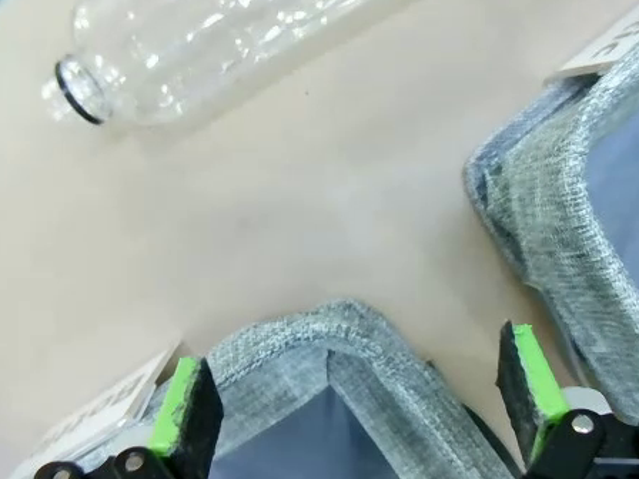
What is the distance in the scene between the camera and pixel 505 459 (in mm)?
236

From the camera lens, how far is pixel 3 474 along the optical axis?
0.286 metres

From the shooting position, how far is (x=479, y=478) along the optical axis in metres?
0.167

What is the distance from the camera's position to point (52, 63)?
0.956ft

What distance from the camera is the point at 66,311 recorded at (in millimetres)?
280

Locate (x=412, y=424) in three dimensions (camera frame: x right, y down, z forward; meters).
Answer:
(0.033, 0.067, 0.177)

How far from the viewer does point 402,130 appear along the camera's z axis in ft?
0.827

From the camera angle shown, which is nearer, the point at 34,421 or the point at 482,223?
the point at 482,223

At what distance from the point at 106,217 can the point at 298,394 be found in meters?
0.145

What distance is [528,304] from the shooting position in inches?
9.35

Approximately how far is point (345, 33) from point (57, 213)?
19.7 centimetres

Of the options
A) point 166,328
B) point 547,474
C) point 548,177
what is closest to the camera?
point 547,474

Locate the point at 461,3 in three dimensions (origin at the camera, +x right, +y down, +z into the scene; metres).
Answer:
(0.076, -0.126, 0.249)

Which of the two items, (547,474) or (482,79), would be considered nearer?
(547,474)

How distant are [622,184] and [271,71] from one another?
192 millimetres

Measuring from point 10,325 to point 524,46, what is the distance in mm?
345

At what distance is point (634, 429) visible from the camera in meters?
0.088

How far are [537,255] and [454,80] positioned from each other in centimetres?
12.3

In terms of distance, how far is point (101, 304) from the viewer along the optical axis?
0.905 feet

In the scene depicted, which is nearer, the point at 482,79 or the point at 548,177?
the point at 548,177

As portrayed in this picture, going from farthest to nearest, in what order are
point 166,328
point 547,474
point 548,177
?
point 166,328 > point 548,177 > point 547,474

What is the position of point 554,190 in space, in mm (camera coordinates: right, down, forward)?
(65, -13, 133)

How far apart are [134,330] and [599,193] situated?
254mm
